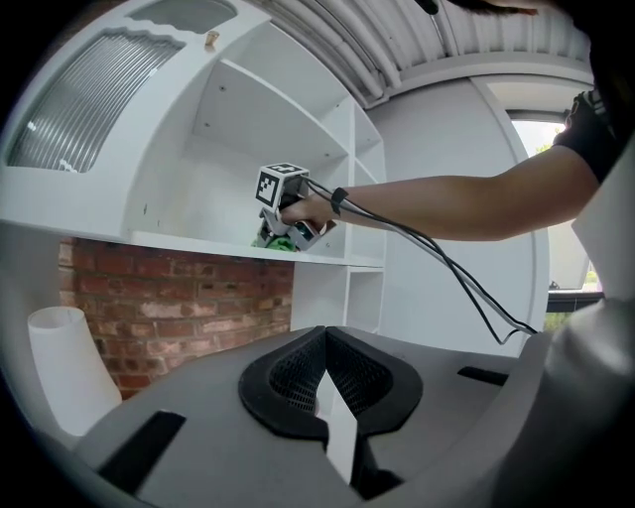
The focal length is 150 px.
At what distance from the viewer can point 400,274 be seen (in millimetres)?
850

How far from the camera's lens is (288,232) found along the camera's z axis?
0.282 m

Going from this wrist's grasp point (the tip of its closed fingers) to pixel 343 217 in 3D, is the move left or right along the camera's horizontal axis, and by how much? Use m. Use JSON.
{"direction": "right", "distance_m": 0.029}

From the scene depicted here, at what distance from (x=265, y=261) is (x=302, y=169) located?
0.377 metres

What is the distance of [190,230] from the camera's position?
0.307 m

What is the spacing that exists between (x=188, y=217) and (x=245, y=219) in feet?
0.527

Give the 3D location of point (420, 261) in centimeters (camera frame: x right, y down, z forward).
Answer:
(58.5, 5.0, 78.9)

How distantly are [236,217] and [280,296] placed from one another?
345 millimetres

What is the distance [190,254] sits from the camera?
35.0 cm

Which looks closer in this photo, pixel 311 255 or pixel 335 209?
pixel 335 209

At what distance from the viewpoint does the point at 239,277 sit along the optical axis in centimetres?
46.5

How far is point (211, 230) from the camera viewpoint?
0.349 meters

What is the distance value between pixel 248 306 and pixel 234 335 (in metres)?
0.118

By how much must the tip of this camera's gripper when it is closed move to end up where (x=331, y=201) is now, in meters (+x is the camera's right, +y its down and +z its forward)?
(0.009, -0.131, 0.111)

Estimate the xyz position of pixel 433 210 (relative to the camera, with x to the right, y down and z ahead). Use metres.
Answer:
(0.143, -0.054, 0.161)

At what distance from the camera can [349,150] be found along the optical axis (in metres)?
0.396

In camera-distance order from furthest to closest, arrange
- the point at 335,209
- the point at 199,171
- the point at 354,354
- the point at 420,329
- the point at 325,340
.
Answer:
the point at 420,329, the point at 199,171, the point at 335,209, the point at 325,340, the point at 354,354

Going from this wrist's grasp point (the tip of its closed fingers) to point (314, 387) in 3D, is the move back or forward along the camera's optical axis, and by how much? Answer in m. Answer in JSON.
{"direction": "back", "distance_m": 0.026}

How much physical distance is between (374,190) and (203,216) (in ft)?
1.333

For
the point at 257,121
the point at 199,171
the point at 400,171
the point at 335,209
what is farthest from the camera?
the point at 400,171

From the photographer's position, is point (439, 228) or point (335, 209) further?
point (335, 209)

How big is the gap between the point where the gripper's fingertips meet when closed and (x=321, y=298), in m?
0.330

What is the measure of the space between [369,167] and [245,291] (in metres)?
0.772

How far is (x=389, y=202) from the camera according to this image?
0.612 feet

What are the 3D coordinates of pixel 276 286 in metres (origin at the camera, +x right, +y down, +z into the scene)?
(-0.175, 0.132, 0.572)

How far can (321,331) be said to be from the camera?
0.098 meters

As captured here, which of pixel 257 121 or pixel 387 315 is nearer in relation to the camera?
pixel 257 121
